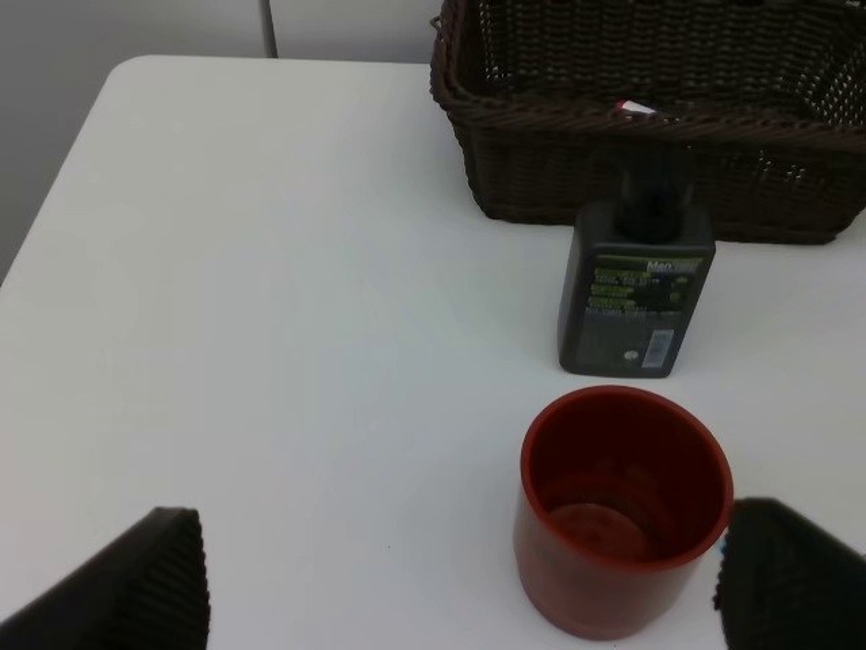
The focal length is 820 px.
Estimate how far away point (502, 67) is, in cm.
62.6
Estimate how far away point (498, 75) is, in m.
0.626
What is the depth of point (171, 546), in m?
0.095
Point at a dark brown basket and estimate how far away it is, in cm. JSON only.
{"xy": [753, 84], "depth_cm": 62.5}
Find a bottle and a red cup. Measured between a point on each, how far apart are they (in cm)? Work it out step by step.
Bottle: pixel (642, 249), depth ≈ 39.7 cm
Red cup: pixel (627, 497), depth ≈ 40.4 cm
Difference across the image ≈ 12.1 cm
Depth difference = 40.4 − 39.7 = 0.7 cm
Straight-line distance = √(difference across the image² + depth difference²) = √(12.1² + 0.7²) = 12.1 cm
